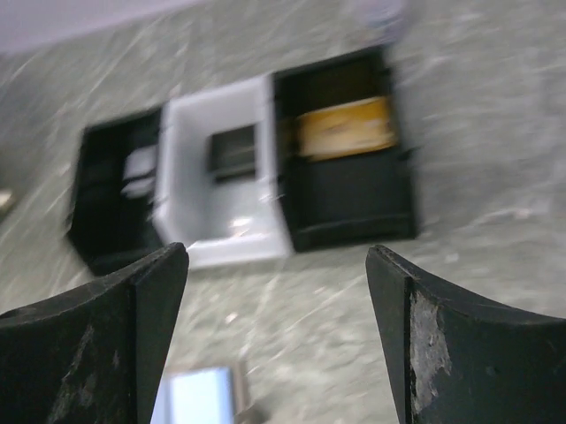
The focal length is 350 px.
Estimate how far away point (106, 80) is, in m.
0.561
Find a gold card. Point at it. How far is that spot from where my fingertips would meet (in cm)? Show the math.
Where the fingertips would meet: pixel (282, 248), depth: about 14.9 cm
Gold card: pixel (350, 128), depth: about 38.1 cm
Ahead = object depth - fingertip depth = 38.1 - 14.9 = 23.2 cm
Right of the fingertips: about 7.0 cm
Down from the fingertips: about -10.6 cm
Distance = sqrt(ahead^2 + right^2 + down^2) = sqrt(23.2^2 + 7.0^2 + (-10.6)^2) = 26.4 cm
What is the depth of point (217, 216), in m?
0.410
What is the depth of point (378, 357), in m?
0.311
